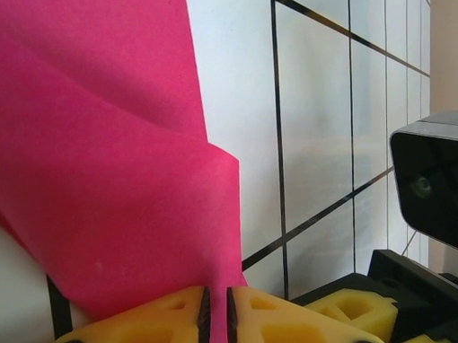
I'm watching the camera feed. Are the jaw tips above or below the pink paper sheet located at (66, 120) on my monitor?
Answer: below
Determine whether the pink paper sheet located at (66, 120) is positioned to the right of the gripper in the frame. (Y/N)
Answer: N
